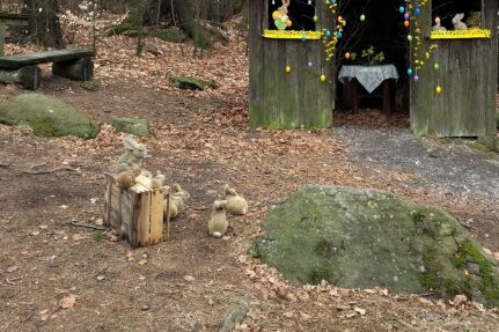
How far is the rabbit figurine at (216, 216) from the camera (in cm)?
480.5
